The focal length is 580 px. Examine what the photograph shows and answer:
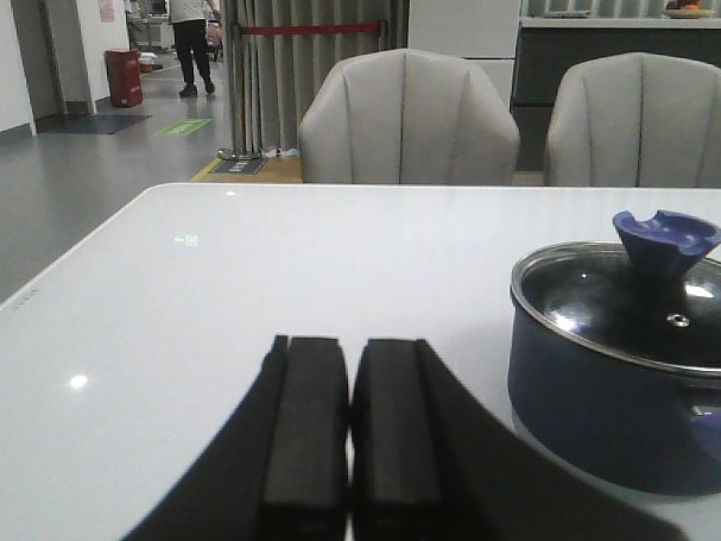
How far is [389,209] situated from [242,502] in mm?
743

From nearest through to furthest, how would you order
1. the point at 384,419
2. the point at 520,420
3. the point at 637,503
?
1. the point at 384,419
2. the point at 637,503
3. the point at 520,420

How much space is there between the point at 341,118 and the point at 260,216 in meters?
0.591

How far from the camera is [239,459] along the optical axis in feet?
0.246

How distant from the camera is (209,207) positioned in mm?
803

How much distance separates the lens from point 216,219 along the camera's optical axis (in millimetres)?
759

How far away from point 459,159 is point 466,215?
567 millimetres

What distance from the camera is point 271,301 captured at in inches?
21.87

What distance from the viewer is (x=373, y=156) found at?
1341mm

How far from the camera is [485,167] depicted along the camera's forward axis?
1.273 meters

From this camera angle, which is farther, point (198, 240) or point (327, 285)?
point (198, 240)

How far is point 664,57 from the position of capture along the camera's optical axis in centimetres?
130.8

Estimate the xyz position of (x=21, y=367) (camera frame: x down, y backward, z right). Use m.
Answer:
(0.074, -0.453, -0.260)

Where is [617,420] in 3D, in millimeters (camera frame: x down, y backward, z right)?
(81, -326, 140)

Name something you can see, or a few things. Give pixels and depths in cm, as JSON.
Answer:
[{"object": "pot", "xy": [624, 379], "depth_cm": 31.3}]

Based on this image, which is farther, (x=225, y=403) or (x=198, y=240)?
(x=198, y=240)

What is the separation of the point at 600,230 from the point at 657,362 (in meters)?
0.466

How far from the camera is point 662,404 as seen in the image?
1.012 feet
